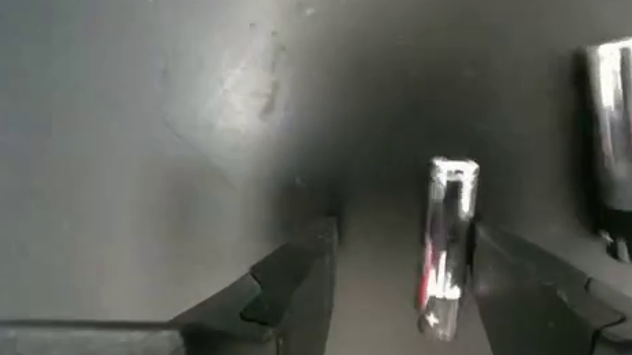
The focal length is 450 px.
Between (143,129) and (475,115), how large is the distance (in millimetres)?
77

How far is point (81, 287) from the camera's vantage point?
11.9cm

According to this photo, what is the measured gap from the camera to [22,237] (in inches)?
4.62

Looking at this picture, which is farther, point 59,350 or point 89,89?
point 89,89

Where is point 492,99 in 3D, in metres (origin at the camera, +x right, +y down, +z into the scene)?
(0.040, -0.018, 0.097)

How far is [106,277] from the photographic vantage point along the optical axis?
11.8cm

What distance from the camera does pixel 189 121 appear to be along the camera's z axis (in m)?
0.11

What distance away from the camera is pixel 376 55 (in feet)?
0.32

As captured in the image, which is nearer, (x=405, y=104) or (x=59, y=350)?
(x=59, y=350)

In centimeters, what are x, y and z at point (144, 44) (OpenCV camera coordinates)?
(-3.8, -3.0, 10.3)

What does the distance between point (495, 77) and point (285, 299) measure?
67mm

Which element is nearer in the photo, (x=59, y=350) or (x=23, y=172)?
(x=59, y=350)

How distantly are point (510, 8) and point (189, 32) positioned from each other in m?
0.07

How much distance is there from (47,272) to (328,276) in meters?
0.07

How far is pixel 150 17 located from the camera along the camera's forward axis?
0.332 feet

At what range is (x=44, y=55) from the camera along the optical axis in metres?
0.11

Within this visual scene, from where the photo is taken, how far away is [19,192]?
0.376 ft

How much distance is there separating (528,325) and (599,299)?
0.01 metres

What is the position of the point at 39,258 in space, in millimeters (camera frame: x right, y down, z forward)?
(-69, 20, 118)

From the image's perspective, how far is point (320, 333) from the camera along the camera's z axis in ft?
0.28

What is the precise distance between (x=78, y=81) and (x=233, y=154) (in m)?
0.04
